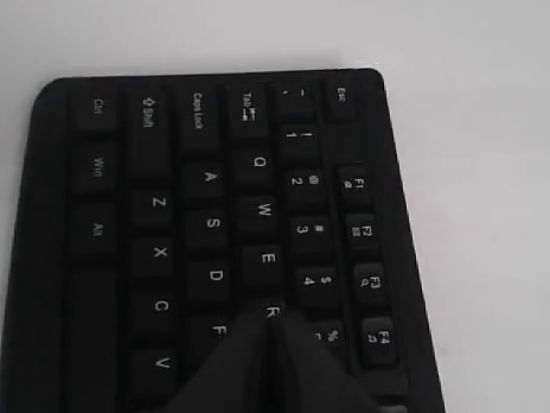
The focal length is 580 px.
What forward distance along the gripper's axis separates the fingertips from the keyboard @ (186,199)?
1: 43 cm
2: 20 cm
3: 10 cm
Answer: 3: 10 cm
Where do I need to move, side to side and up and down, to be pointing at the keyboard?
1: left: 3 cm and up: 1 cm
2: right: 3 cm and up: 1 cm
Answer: 1: left: 3 cm and up: 1 cm
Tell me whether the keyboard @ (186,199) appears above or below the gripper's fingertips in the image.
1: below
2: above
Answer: 2: above
